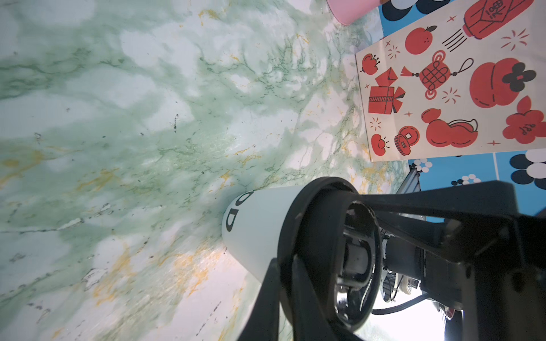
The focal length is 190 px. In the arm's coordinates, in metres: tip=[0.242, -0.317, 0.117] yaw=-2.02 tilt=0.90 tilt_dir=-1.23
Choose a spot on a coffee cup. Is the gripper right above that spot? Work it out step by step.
Coffee cup: at (254, 233)
Spot straight below the gripper: (204, 229)
Gap right in the image ≈ 0.011 m
Gap up in the image ≈ 0.007 m (as if seen from straight overhead; perspective puts the point's pixel below the landing spot)
Image right, in the arm's axes = (cos(yaw), sin(yaw)) = (cos(-2.02), sin(-2.02)) = (-0.434, -0.901)
Image up, in the arm's axes = (-sin(yaw), cos(yaw)) = (0.901, -0.434)
Move = gap right · image right + gap up · image up = 0.011 · (-0.434, -0.901) + 0.007 · (0.901, -0.434) = (0.002, -0.013) m
Goal = tip + move = (0.242, -0.317) + (0.002, -0.013) = (0.244, -0.330) m
Length of the move = √(0.002² + (-0.013)²) = 0.013 m
Lined up (within 0.02 m)? 0.013 < 0.02, so yes
